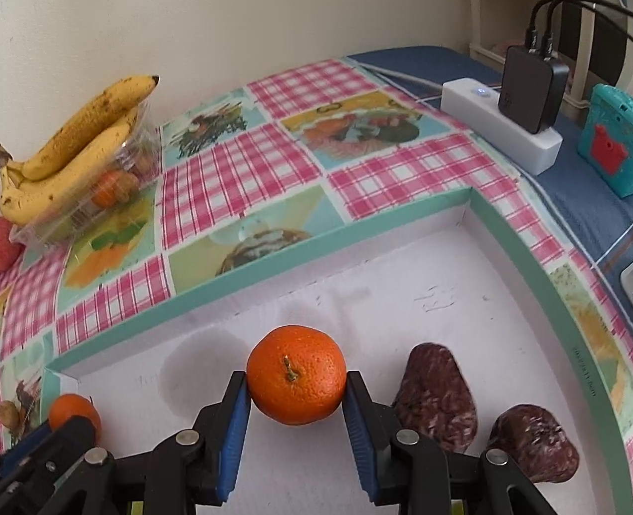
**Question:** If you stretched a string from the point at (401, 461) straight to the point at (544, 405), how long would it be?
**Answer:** approximately 4.0 inches

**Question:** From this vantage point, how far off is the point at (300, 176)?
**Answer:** approximately 8.3 inches

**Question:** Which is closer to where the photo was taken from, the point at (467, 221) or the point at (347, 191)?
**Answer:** the point at (467, 221)

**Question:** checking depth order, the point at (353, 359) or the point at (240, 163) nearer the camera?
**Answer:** the point at (353, 359)

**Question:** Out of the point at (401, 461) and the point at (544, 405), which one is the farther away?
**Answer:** the point at (544, 405)

